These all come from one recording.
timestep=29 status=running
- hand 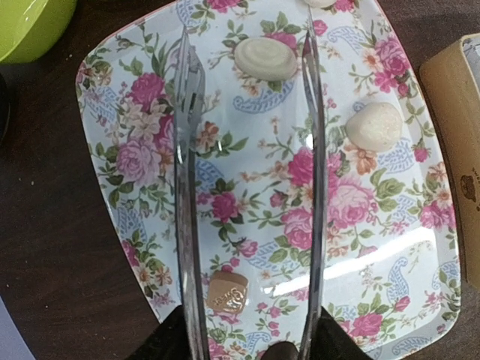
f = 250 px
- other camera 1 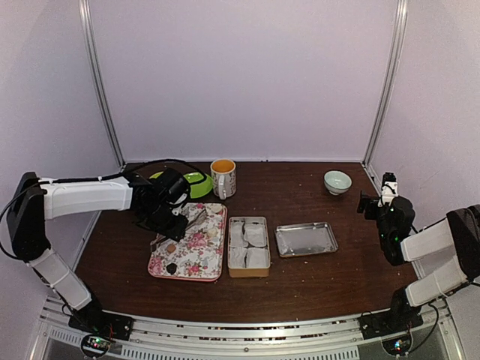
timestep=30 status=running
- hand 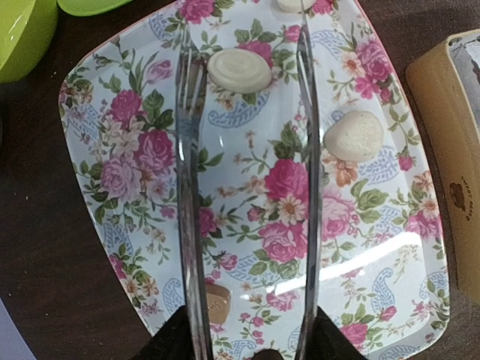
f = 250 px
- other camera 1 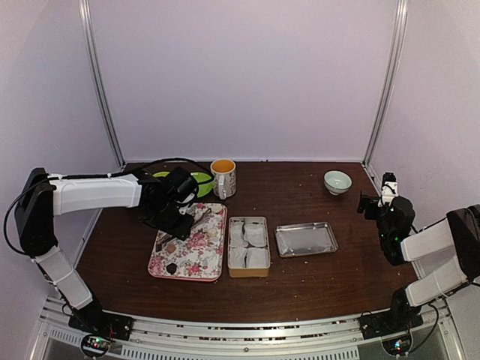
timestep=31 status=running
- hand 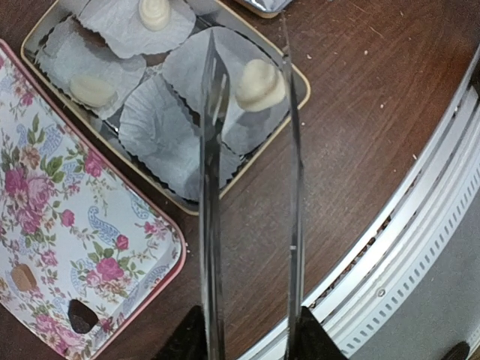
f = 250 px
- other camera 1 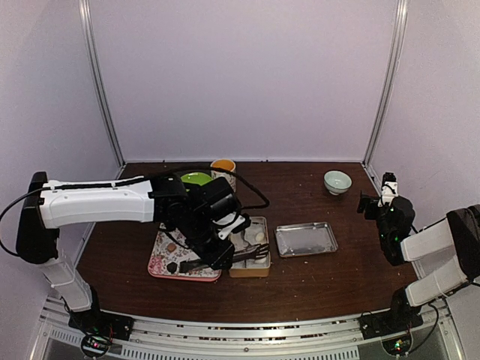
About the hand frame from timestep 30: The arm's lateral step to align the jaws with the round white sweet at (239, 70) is 0.6 centimeters left.
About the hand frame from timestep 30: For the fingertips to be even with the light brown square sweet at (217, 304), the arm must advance 4.3 centimeters.
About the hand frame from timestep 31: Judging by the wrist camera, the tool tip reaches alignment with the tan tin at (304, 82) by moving up.
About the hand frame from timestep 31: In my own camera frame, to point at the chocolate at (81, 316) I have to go down.
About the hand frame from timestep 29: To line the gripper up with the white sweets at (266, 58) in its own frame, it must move 10.0 centimeters up.
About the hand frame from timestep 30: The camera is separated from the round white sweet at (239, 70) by 13.1 centimeters.
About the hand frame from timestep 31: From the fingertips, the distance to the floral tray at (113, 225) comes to 14.7 centimeters.
